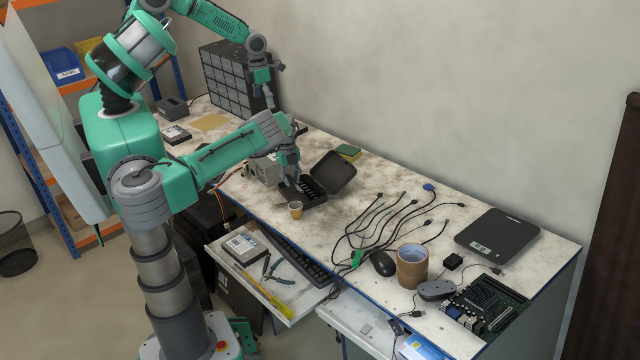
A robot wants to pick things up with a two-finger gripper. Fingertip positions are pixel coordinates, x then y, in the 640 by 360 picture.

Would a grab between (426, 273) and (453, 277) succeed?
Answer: No

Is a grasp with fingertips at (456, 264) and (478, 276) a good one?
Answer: No

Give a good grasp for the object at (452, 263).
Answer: [[438, 265], [468, 262]]

